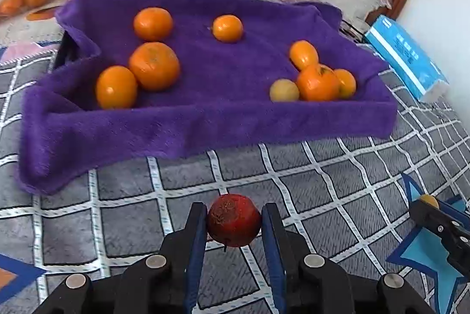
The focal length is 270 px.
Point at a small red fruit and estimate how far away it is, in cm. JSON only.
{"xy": [233, 220], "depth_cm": 11.0}
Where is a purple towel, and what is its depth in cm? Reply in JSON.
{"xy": [194, 119], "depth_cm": 16.7}
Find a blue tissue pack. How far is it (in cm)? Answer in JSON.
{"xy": [406, 63], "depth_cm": 34.8}
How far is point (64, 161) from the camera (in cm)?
14.2
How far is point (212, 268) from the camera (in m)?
0.141
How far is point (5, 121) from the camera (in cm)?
15.4
